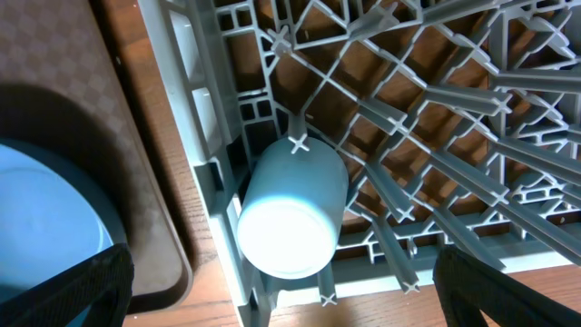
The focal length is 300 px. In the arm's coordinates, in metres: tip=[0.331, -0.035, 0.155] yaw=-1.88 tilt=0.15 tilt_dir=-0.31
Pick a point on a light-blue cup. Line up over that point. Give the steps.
Light-blue cup: at (293, 208)
Going straight down, the gripper lands at: (287, 196)
Error right in the image ≈ 0.003 m
Error up in the image ≈ -0.005 m
Image right, in the arm's axes = (cos(yaw), sin(yaw)) = (cos(-1.88), sin(-1.88)) = (-0.304, -0.953)
Image up, in the arm's axes = (-sin(yaw), cos(yaw)) = (0.953, -0.304)
Move = error right × image right + error up × image up = 0.003 × (-0.304, -0.953) + (-0.005) × (0.953, -0.304) = (-0.006, -0.001) m
Target = tip + move = (0.331, -0.035) + (-0.006, -0.001) = (0.325, -0.036) m
Length of the move = √((-0.006)² + (-0.001)²) = 0.006 m
Lined up already (within 0.02 m)? 0.006 < 0.02, so yes
